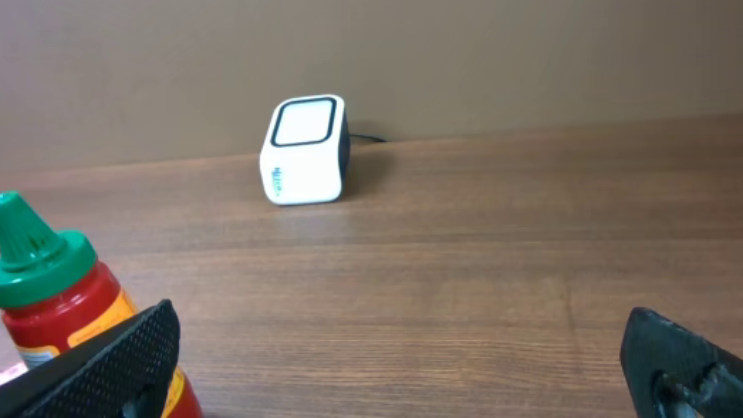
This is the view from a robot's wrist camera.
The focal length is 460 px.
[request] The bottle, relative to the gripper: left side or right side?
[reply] left
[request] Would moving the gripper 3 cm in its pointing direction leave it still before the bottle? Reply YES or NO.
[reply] YES
